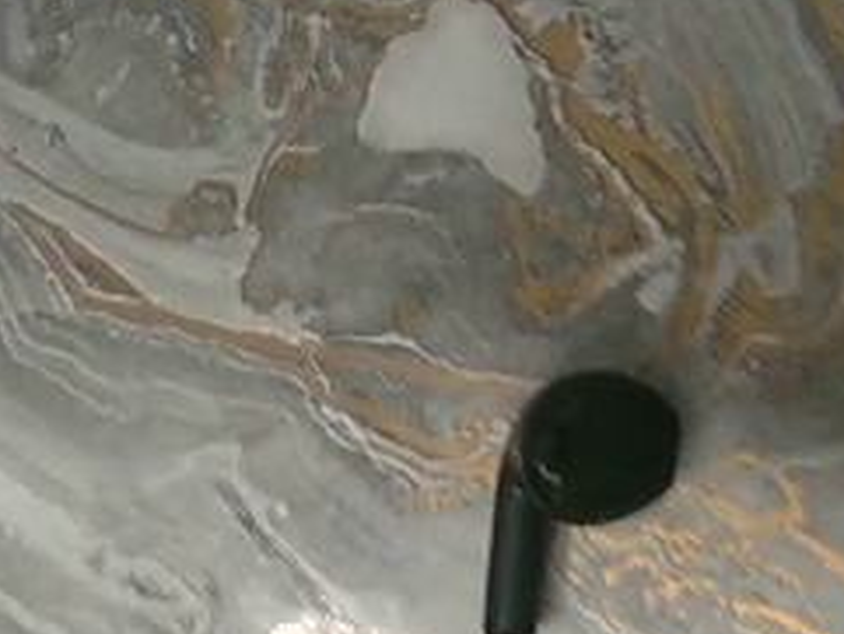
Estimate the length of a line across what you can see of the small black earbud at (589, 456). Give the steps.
Actual size ≈ 2.5 cm
Edge pixels: (491, 562), (651, 390)
Size in pixels = sqrt((651 - 491)^2 + (562 - 390)^2) = 235 px
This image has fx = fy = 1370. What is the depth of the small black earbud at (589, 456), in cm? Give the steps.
Depth = focal length * actual size / size in pixels = 1370 * 2.5 / 235 = 14.6 cm
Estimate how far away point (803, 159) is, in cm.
12.9
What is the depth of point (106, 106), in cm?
15.8
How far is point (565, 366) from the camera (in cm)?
14.2
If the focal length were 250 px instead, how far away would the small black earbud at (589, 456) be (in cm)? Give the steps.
Depth = focal length * actual size / size in pixels = 250 * 2.5 / 235 = 2.7 cm
